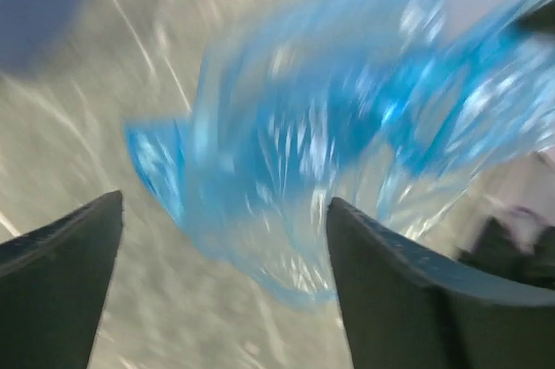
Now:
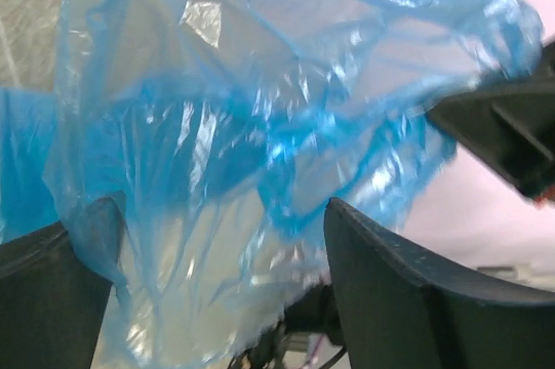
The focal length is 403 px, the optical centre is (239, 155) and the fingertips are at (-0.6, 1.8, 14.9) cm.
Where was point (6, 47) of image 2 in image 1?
[182, 97]
